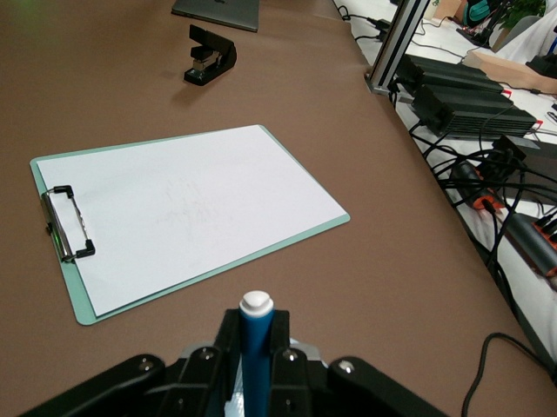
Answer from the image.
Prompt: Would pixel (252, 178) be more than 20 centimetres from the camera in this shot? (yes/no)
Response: yes

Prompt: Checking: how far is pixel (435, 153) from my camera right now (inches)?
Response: 24.8

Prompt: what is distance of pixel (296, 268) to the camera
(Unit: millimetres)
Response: 351

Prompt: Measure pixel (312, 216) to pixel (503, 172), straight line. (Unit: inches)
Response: 12.3

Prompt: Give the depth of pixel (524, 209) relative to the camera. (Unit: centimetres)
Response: 55.3

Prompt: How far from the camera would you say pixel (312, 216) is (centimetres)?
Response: 41.2

